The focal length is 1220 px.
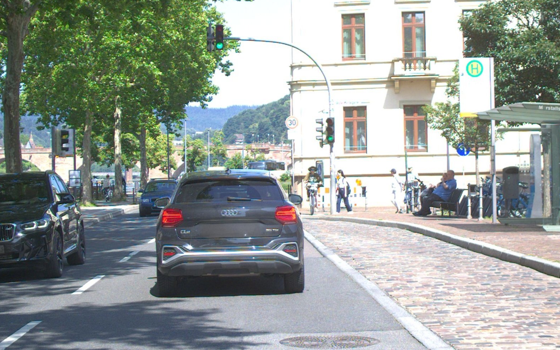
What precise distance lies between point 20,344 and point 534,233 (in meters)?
14.2

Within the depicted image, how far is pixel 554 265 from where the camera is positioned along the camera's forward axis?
52.0 ft

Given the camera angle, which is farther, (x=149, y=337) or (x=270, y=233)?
(x=270, y=233)

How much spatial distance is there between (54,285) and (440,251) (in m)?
6.84

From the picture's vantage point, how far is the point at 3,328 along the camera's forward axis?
12234mm

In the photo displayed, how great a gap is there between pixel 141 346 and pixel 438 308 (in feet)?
11.5

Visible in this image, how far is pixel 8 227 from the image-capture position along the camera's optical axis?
718 inches

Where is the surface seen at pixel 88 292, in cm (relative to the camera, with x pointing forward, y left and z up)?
(1564, 246, -150)

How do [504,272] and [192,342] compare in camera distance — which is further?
[504,272]

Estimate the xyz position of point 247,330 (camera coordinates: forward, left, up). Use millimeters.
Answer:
(11322, 304, -1429)

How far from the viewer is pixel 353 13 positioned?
55.2 metres

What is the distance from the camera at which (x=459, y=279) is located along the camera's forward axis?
1558 centimetres

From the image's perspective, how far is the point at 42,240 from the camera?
60.3 ft

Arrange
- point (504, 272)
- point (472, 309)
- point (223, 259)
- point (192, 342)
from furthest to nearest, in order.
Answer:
point (504, 272) → point (223, 259) → point (472, 309) → point (192, 342)

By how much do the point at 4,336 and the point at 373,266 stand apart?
25.4 feet

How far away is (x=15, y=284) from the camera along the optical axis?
17.7 meters

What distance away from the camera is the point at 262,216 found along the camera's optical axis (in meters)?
13.7

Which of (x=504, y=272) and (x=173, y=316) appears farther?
(x=504, y=272)

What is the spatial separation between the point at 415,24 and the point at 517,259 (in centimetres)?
3776

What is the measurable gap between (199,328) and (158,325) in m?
0.53

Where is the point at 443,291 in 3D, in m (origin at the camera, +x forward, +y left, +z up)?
(14.30, -1.90, -1.35)

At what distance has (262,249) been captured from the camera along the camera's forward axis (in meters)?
13.7

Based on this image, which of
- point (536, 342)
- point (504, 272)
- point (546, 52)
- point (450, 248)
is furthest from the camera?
point (546, 52)
